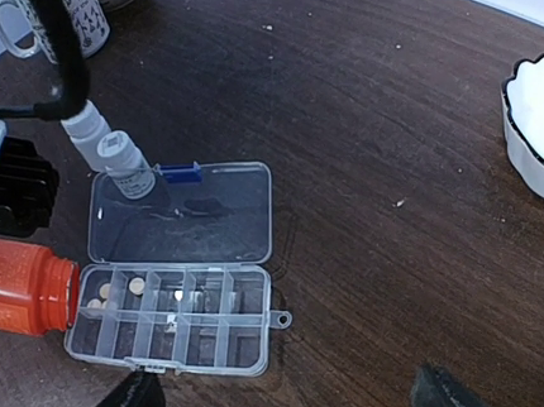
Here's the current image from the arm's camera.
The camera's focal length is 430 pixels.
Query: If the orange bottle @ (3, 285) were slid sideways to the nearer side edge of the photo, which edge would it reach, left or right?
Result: Left
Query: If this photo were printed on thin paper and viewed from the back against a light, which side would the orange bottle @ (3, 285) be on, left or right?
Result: Right
